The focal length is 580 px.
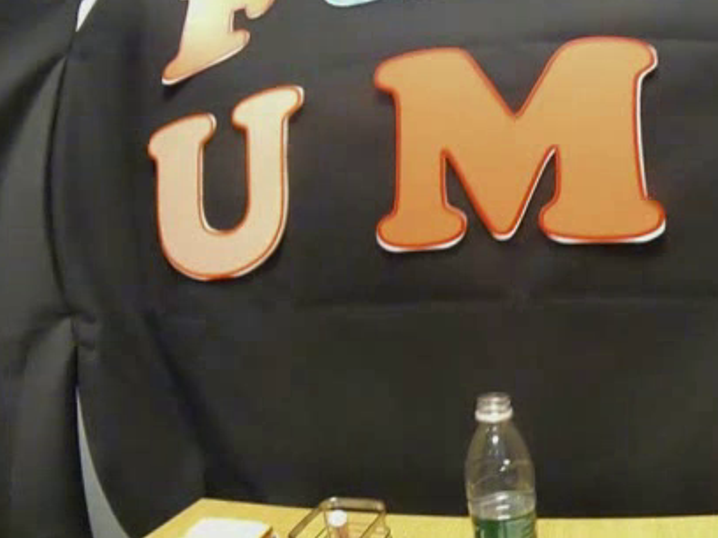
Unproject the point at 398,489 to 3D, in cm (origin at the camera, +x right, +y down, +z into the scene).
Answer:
(4.5, 35.3, 75.4)

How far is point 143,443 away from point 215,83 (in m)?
0.699

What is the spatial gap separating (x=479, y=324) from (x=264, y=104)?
1.640ft

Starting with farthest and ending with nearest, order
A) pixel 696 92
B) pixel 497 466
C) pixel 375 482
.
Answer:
pixel 375 482
pixel 696 92
pixel 497 466

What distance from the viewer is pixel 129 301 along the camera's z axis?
93.6cm

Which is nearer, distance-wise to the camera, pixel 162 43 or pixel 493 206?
pixel 493 206

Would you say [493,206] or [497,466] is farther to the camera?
[493,206]

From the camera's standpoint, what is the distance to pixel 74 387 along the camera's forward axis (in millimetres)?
977

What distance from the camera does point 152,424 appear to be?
37.04 inches

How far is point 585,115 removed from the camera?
66.0 centimetres

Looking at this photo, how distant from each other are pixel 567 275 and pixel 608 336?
0.332 feet

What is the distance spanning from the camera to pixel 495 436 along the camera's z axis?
452mm

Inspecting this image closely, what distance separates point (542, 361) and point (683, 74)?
471 mm

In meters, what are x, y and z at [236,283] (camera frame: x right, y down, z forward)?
(-0.187, 0.018, 0.853)

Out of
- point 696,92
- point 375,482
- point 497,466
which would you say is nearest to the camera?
point 497,466

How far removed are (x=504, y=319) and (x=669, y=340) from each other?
8.31 inches

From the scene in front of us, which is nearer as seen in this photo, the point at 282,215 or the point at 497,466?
the point at 497,466

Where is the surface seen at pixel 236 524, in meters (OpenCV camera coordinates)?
(-0.168, 0.329, 0.613)

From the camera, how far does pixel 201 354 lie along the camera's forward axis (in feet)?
2.890

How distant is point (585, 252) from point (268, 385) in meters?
0.500

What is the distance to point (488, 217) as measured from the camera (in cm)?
70.4

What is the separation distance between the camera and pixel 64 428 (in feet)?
3.102

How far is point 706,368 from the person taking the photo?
58.6 cm
